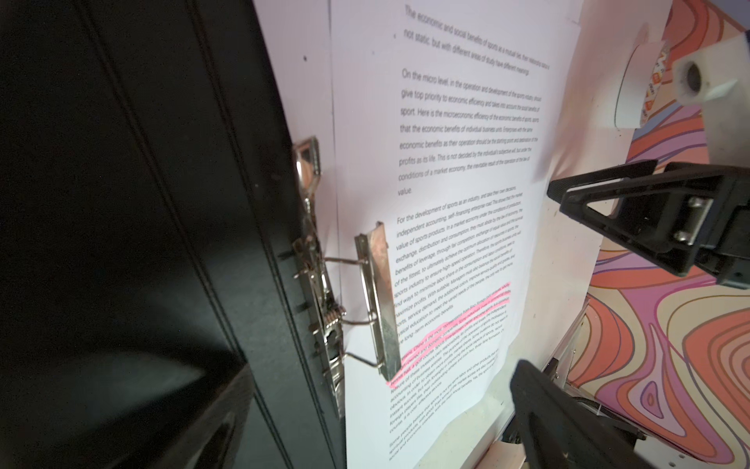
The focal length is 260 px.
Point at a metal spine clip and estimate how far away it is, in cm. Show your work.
Location: (326, 311)
Endpoints: (301, 280), (389, 269)
Size in the image = sqrt((389 - 301)^2 + (280 - 269)^2) = 89 px
Actual size ≈ 3.4 cm
Distance = focal length * actual size / size in the image = 260 * 3.4 / 89 = 9.9 cm
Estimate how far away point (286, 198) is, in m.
0.091
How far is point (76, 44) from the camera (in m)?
0.054
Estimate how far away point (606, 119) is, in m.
0.319
